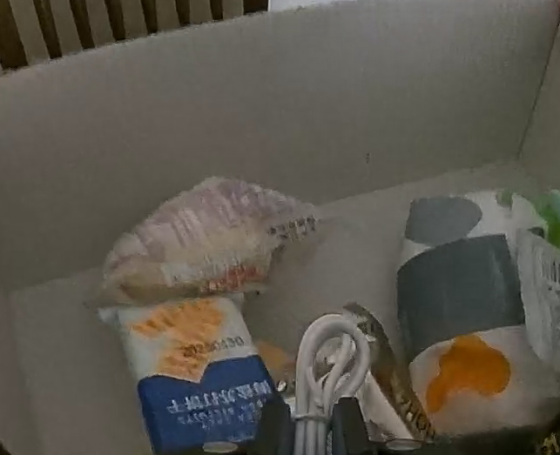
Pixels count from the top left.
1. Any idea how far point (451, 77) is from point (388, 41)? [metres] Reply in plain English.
Close to 0.042 metres.
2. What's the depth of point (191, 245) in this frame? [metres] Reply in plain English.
That's 0.231 metres.
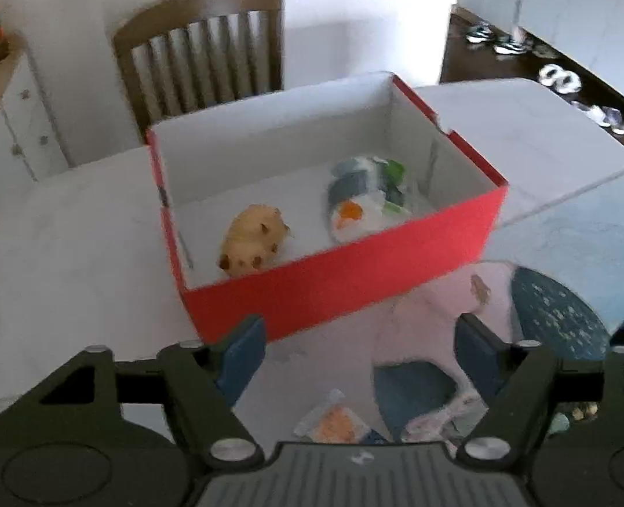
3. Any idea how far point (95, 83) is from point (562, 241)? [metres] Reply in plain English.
Close to 1.150 metres.
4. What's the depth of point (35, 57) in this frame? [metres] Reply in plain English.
That's 0.883 metres.
